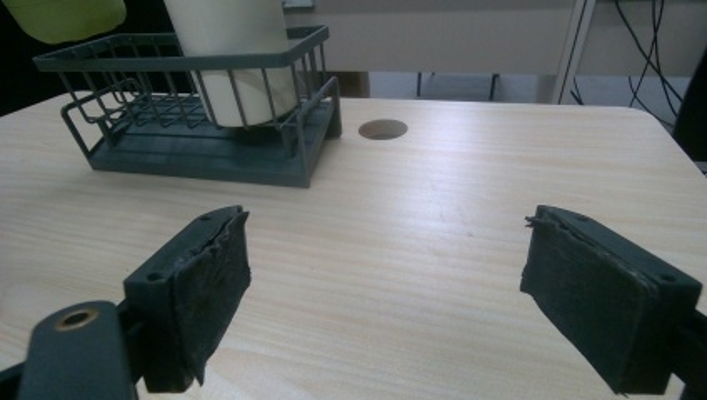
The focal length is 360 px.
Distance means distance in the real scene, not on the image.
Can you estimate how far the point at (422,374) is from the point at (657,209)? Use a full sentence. Between the point at (657,209) and the point at (422,374), the distance is 0.205 m.
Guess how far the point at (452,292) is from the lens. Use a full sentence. The point at (452,292) has a depth from the camera of 0.198 m.
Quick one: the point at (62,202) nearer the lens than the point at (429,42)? Yep
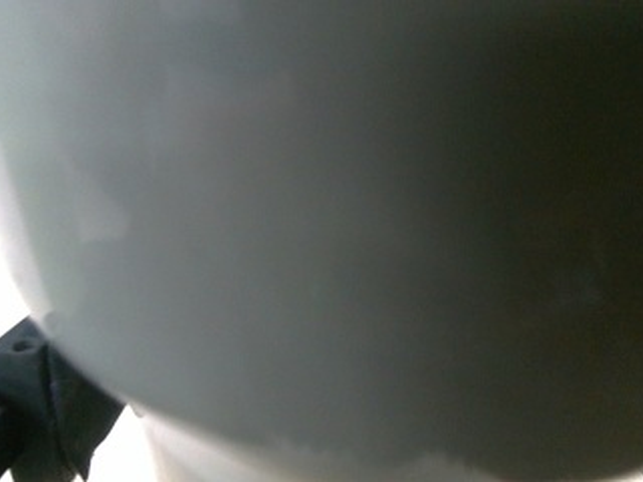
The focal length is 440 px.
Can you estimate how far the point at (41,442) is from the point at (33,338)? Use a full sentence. Between the point at (33,338) and the point at (41,442), the distance is 0.017 m.
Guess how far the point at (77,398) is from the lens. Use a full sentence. The point at (77,398) has a depth from the camera of 0.073 m.
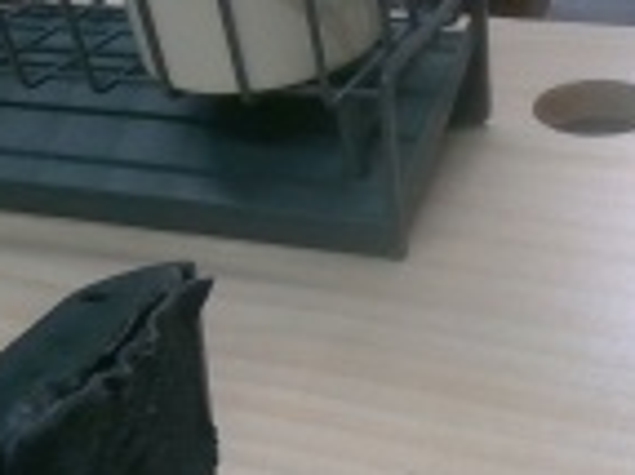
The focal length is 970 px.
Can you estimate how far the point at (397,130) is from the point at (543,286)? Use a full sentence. Between the point at (543,286) and the point at (397,130), the distance is 0.074 m.
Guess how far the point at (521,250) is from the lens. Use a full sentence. The point at (521,250) has a depth from the camera of 0.294 m.
